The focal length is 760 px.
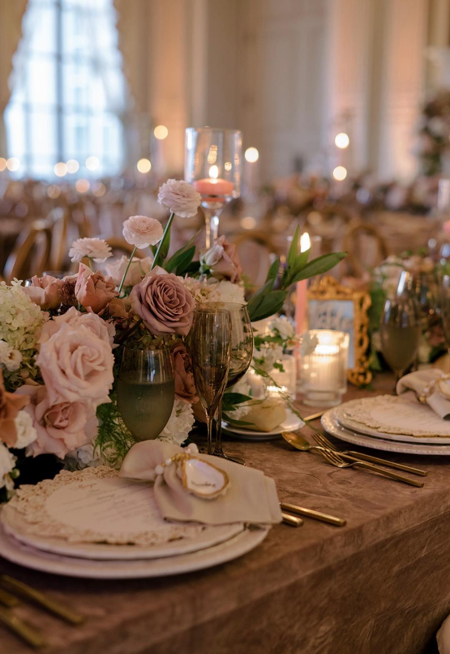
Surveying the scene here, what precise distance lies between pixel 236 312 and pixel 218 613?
0.44m

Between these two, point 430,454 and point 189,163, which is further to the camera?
point 189,163

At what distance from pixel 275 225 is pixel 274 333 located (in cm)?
378

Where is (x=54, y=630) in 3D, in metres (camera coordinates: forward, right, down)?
(0.65, -0.14, 0.26)

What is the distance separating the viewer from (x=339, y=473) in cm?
105

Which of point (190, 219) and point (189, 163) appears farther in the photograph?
point (190, 219)

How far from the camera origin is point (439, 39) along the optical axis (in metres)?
8.27

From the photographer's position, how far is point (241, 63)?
1091cm

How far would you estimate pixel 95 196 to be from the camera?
303 inches

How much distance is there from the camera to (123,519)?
80 cm

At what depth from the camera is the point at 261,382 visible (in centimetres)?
126

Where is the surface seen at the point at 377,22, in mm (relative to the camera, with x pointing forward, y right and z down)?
(8930, 1783, -3562)

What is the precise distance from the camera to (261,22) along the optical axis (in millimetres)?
10445

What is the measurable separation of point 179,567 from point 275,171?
32.3 ft

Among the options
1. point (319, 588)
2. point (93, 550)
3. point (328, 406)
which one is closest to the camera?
point (93, 550)

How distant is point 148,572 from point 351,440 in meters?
0.53

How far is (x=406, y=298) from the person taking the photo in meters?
1.43

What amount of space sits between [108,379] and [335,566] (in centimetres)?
33

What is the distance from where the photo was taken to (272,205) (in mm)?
5328

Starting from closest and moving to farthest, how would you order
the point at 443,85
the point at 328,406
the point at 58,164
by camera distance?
the point at 328,406 → the point at 443,85 → the point at 58,164

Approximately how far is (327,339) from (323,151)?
821 cm

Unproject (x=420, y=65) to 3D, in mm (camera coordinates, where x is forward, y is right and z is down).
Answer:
(8281, 2118, -2834)

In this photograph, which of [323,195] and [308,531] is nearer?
[308,531]
